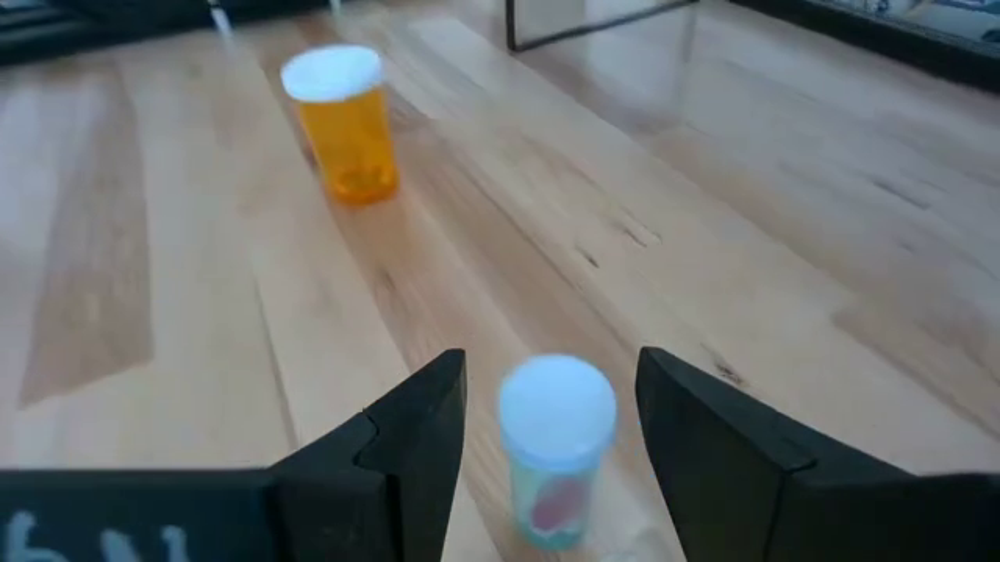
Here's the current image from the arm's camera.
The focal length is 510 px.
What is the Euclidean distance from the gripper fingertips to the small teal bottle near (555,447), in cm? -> 1.6 centimeters
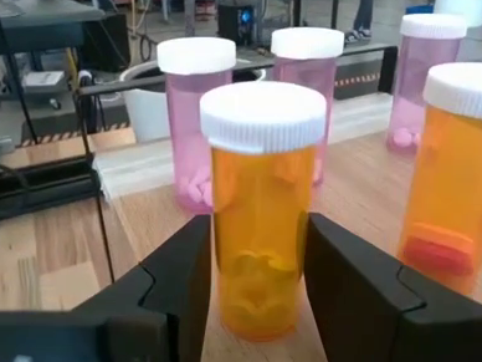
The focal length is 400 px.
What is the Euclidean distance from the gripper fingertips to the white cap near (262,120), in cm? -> 3.9 centimeters
